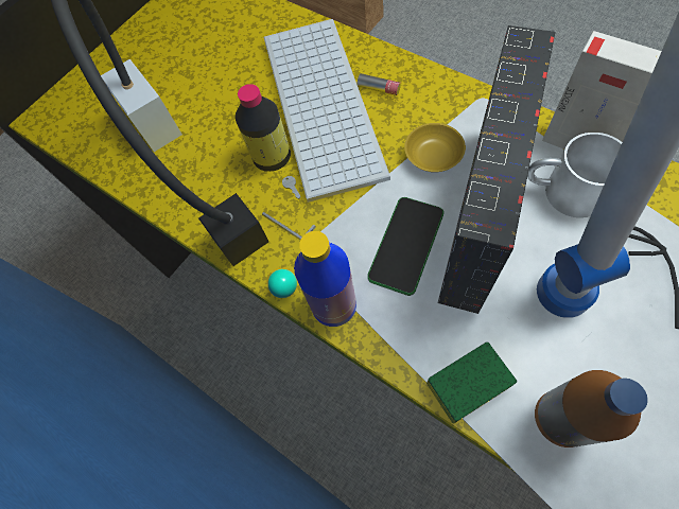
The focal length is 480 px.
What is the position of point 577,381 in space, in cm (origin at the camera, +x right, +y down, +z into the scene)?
(23.2, 12.3, 46.7)

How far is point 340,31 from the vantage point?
2.881 feet

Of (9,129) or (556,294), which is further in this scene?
(9,129)

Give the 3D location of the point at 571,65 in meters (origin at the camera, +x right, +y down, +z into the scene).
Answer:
(0.819, -0.669, 1.696)

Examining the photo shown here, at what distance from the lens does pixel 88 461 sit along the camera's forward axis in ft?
1.126

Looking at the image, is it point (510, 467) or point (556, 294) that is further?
point (556, 294)

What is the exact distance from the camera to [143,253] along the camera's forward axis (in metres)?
1.337

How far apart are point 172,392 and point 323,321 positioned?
45.0 centimetres

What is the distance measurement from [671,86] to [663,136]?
0.141 ft

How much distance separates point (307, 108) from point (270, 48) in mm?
163

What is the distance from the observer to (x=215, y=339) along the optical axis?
4.578 ft

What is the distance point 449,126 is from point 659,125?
1.285 ft

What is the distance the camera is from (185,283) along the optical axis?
58.30 inches

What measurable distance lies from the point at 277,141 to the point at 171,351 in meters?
0.908

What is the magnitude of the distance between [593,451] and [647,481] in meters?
0.060

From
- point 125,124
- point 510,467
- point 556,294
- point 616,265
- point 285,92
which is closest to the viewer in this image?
point 125,124

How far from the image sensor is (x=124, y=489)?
0.342 meters

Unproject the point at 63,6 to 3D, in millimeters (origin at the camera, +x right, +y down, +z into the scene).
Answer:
(-258, -231, 448)

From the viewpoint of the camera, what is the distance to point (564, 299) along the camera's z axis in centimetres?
59.2

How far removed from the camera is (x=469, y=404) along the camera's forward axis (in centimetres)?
55.6

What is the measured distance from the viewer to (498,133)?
1.662 ft

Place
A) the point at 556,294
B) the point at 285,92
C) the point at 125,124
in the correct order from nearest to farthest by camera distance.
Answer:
the point at 125,124 < the point at 556,294 < the point at 285,92

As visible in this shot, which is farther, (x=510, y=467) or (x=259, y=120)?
(x=259, y=120)
